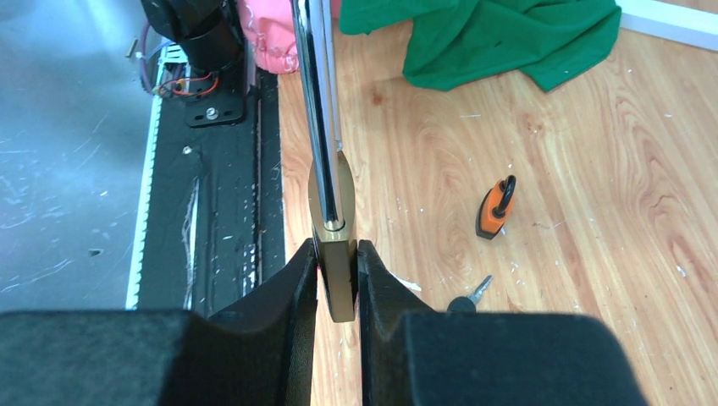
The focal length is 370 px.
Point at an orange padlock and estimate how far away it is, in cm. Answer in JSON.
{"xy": [497, 205], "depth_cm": 31.2}
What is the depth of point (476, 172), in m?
0.372
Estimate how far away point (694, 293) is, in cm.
30.9
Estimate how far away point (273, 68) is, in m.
0.444
